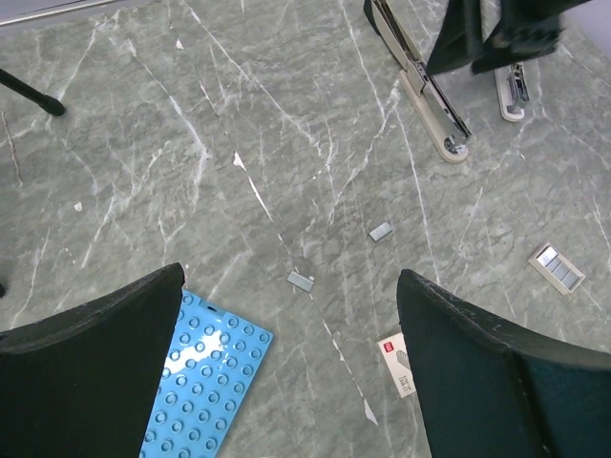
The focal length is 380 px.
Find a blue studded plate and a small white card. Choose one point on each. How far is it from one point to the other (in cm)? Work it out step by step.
Blue studded plate: at (217, 352), depth ≈ 33.6 cm
Small white card: at (393, 348), depth ≈ 35.8 cm
Difference in the image plane ≈ 16.4 cm
Depth difference = 35.8 − 33.6 = 2.2 cm
Straight-line distance = √(difference in the image plane² + depth difference²) = √(16.4² + 2.2²) = 16.5 cm
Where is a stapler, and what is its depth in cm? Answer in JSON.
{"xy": [449, 133], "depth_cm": 46.7}
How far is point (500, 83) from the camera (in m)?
0.518
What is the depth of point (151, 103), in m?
0.452
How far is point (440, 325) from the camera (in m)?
0.101
